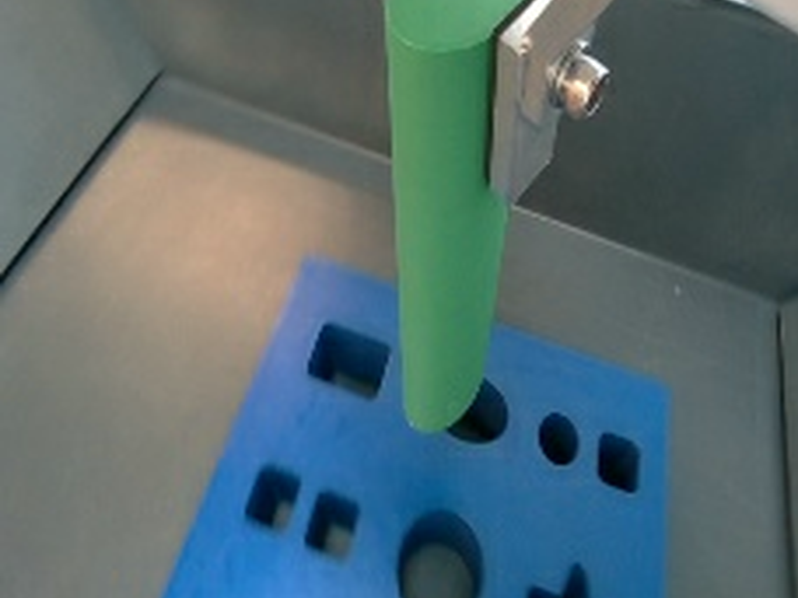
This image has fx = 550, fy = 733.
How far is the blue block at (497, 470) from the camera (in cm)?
29.2
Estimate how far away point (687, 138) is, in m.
0.377
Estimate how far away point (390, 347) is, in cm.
32.1
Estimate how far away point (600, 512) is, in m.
0.282
